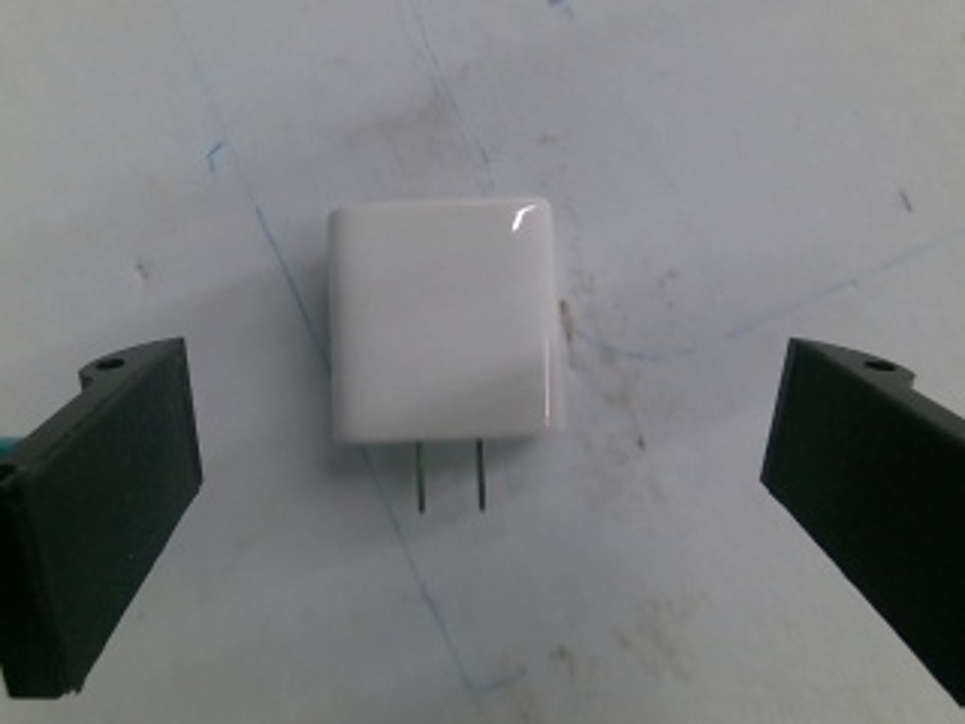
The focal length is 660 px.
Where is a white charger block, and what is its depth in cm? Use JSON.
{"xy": [441, 263], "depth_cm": 13.1}
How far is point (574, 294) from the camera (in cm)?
15.6
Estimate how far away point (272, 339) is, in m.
0.158
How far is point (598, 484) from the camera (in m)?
0.152
